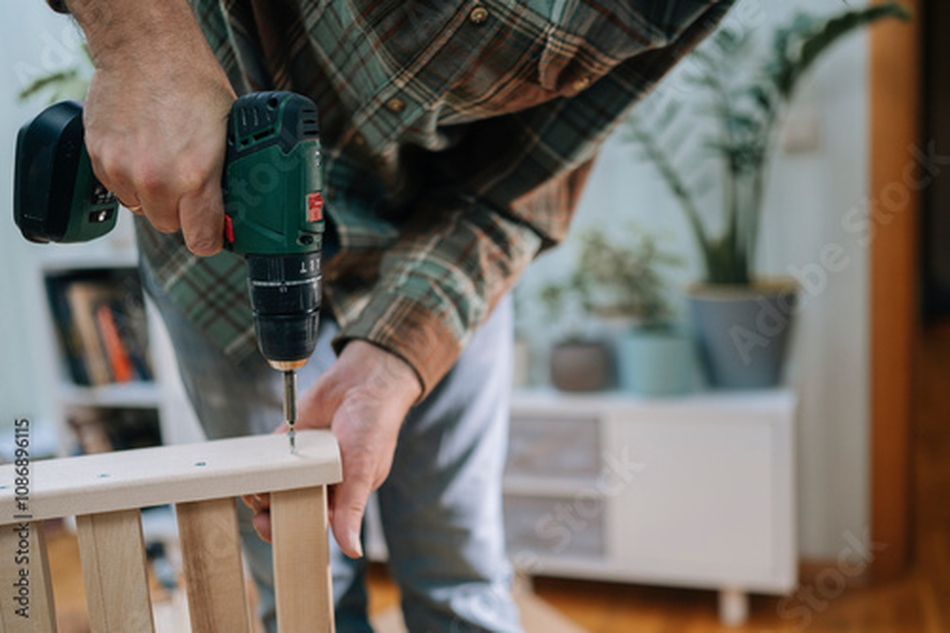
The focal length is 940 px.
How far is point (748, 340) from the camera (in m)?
2.055
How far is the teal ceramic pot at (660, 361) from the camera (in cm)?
207.0
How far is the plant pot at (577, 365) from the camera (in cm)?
216.4
